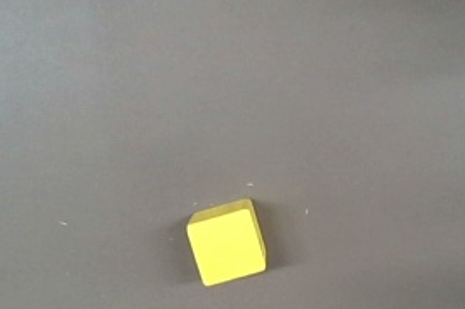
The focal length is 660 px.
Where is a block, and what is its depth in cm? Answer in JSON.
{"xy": [227, 242], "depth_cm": 48.3}
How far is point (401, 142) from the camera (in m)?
0.518
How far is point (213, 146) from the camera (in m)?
0.524
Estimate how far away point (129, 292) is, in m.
0.542
